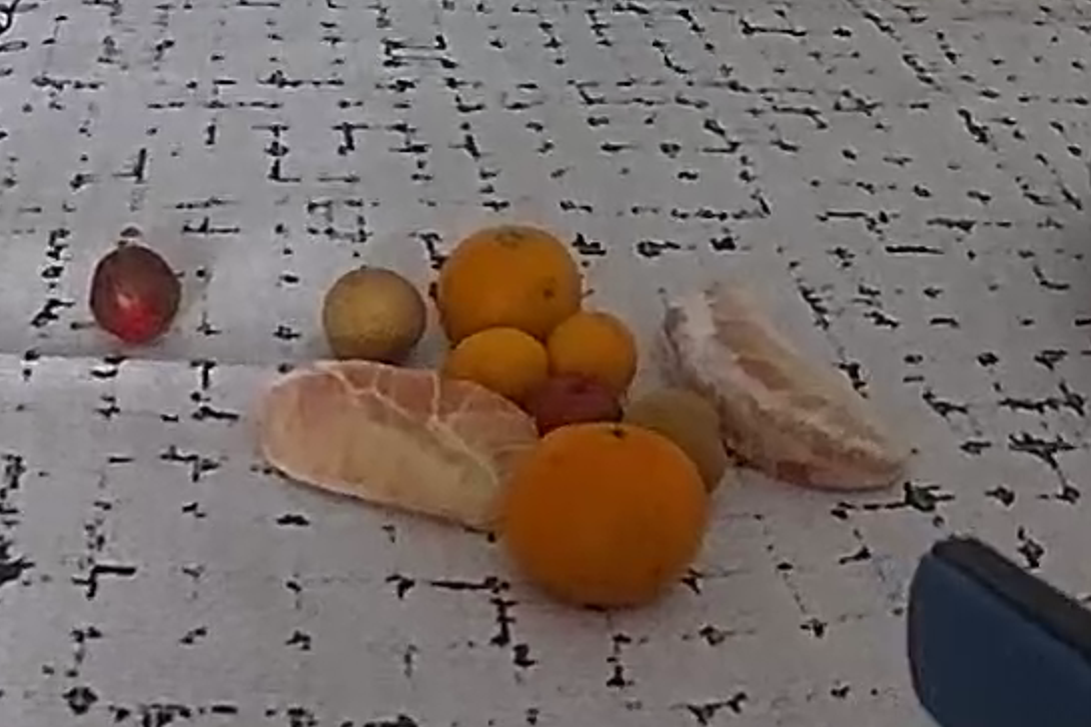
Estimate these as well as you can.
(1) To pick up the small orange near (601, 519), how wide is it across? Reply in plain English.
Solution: The real width of the small orange near (601, 519) is roughly 4.3 cm.
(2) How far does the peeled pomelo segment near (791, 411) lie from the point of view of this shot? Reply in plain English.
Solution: The distance between the lens and the peeled pomelo segment near (791, 411) is 35.3 cm.
